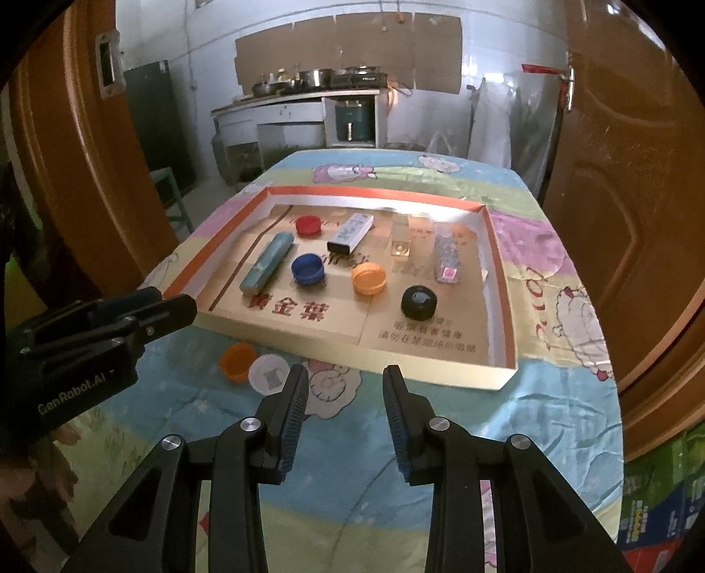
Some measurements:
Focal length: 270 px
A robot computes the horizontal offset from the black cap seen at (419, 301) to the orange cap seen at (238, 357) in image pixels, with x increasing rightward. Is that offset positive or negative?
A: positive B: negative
B
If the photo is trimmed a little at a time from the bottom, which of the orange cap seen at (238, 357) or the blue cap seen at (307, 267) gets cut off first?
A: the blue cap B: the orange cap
B
